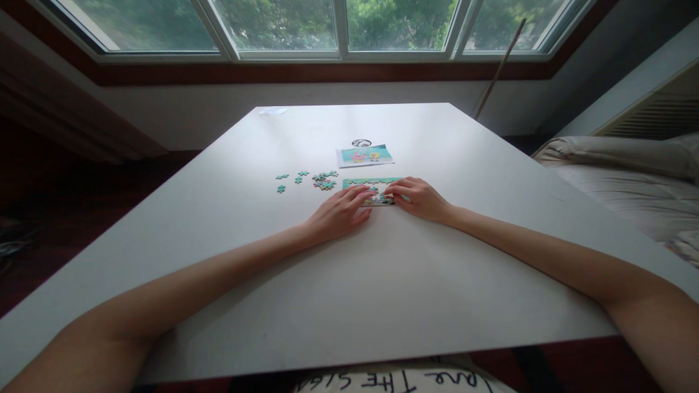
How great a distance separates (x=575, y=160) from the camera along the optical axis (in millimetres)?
904

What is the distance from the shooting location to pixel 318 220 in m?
0.27

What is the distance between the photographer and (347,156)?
460 millimetres

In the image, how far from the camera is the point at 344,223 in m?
0.27

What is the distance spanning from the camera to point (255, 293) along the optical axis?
0.790 ft

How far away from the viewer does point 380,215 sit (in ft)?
0.95

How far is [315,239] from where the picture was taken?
25.9 cm

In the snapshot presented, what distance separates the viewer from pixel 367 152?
0.47 metres

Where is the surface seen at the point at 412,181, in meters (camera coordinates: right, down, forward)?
(0.115, -0.037, 0.294)

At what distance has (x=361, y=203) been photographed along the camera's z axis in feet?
0.93
